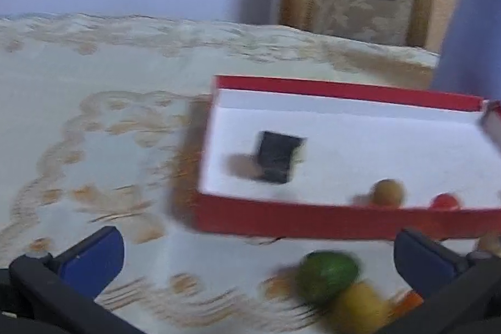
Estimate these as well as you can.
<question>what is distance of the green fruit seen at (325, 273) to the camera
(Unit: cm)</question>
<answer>That's 21.1 centimetres.</answer>
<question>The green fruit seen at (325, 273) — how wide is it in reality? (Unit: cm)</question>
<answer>My estimate is 3.6 centimetres.</answer>
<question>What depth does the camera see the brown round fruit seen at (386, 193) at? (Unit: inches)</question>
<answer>I'd estimate 11.1 inches.</answer>
